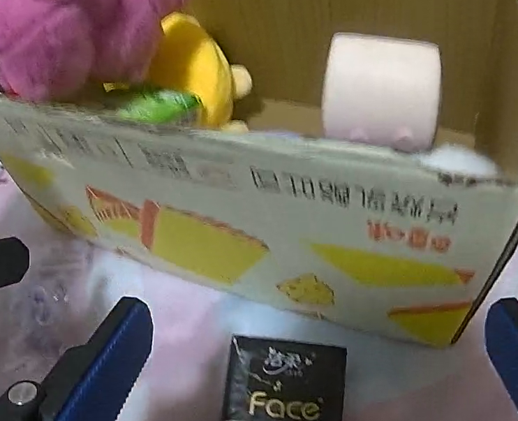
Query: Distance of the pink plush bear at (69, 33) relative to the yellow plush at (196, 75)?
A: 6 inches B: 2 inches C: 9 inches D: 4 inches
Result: D: 4 inches
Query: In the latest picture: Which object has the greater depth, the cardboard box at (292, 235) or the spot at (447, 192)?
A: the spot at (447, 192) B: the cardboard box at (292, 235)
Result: B: the cardboard box at (292, 235)
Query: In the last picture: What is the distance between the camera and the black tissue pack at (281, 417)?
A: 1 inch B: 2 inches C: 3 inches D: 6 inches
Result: D: 6 inches
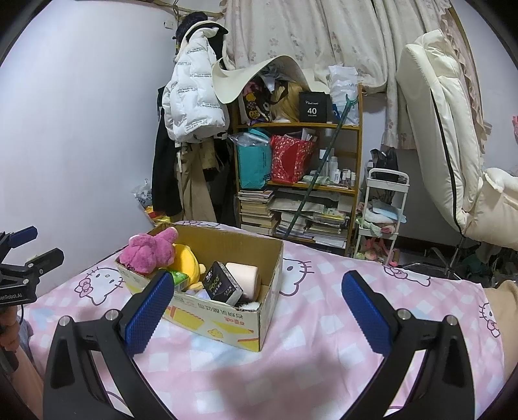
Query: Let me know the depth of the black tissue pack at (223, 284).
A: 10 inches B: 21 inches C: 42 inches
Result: A: 10 inches
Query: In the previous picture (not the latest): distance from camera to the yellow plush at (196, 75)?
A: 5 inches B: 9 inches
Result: B: 9 inches
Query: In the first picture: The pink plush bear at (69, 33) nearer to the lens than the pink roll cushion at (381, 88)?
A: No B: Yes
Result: B: Yes
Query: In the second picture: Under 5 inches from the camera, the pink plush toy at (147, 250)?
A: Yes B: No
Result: B: No
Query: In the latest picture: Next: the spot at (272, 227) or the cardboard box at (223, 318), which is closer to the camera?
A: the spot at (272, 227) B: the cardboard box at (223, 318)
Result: B: the cardboard box at (223, 318)
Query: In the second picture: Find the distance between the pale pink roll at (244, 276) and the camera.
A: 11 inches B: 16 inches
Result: A: 11 inches
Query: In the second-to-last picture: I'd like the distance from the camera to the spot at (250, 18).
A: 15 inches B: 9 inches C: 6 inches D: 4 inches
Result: B: 9 inches
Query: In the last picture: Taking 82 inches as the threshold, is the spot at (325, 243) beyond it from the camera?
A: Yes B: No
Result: B: No
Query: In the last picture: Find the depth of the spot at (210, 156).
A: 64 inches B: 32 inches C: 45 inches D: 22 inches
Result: C: 45 inches
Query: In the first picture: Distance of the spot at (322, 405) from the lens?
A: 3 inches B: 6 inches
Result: B: 6 inches
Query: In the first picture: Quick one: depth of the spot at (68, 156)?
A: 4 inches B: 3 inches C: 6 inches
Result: C: 6 inches
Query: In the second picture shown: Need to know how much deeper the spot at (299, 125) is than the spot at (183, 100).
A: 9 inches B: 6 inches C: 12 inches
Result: B: 6 inches
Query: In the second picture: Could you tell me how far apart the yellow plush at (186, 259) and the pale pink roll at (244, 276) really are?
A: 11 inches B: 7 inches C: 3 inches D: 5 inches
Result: D: 5 inches
